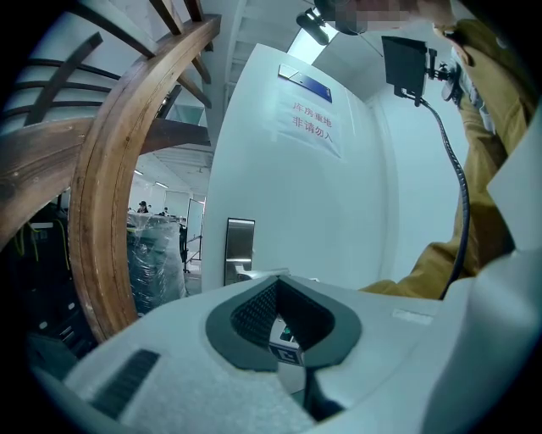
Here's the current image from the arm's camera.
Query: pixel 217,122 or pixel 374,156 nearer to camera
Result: pixel 374,156
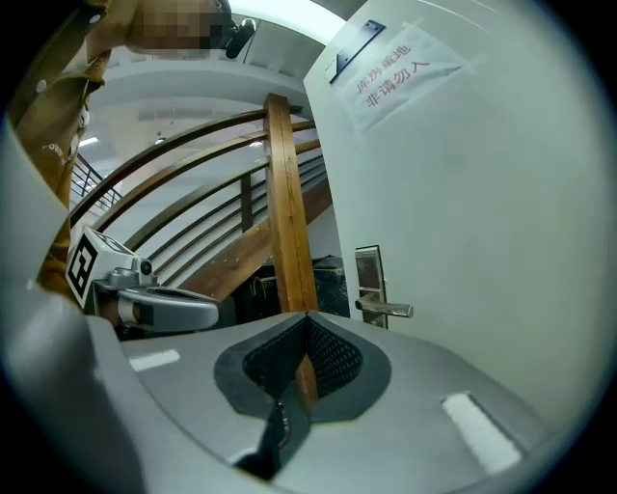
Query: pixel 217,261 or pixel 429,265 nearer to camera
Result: pixel 429,265
